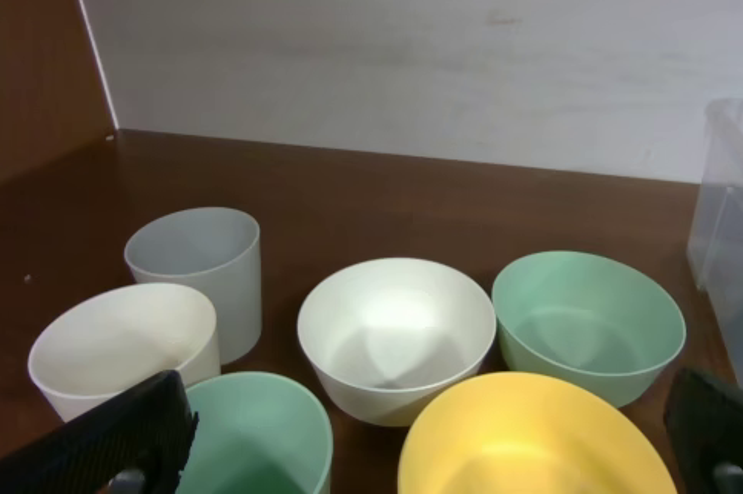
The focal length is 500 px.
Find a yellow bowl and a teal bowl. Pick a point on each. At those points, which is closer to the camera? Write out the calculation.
Yellow bowl: pixel (516, 433), depth ≈ 26.6 cm
Teal bowl: pixel (591, 322), depth ≈ 36.6 cm
Compare the depths: 26.6 < 36.6
Closer: yellow bowl
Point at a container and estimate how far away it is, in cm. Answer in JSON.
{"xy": [396, 326], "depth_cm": 35.3}
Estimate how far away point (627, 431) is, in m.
0.24
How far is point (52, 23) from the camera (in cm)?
58.3
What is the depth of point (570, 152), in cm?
60.6
